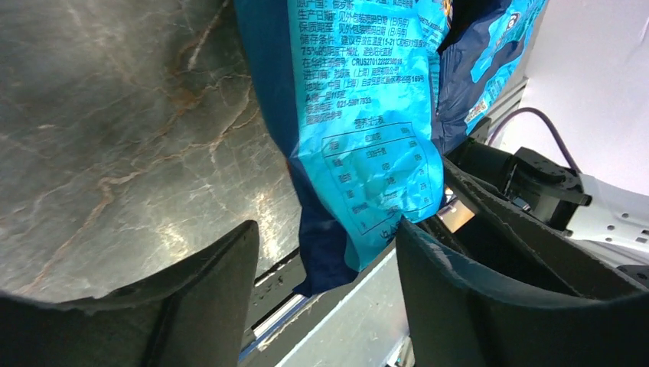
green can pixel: no green can in this image
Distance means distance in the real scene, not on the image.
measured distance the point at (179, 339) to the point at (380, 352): 615 mm
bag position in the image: (360, 115)
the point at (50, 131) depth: 109 mm
